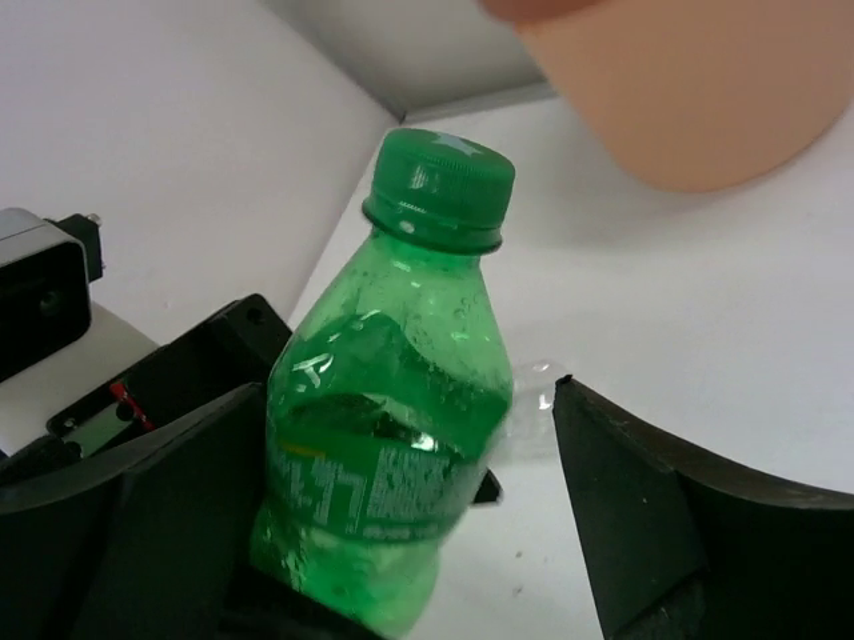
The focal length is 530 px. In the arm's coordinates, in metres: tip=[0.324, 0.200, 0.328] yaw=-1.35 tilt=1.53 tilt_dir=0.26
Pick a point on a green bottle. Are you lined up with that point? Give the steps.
Green bottle: pixel (390, 400)
Where the gripper would land if it went straight down: (707, 570)
Gap right in the image ≈ 0.014 m (as if seen from straight overhead; perspective puts the point's pixel left of the landing spot)
Gap up in the image ≈ -0.018 m (as if seen from straight overhead; perspective puts the point's pixel above the landing spot)
Image right, in the arm's axes = (cos(yaw), sin(yaw)) = (cos(-1.35), sin(-1.35)) = (0.219, -0.976)
Image up, in the arm's axes = (-sin(yaw), cos(yaw)) = (0.976, 0.219)
Move = gap right × image right + gap up × image up = 0.014 × (0.219, -0.976) + (-0.018) × (0.976, 0.219) = (-0.015, -0.018) m
Target = tip + move = (0.324, 0.200) + (-0.015, -0.018) = (0.309, 0.182) m
Length of the move = √((-0.015)² + (-0.018)²) = 0.023 m
Lined up (within 0.02 m)? 0.023 ≥ 0.02, so no
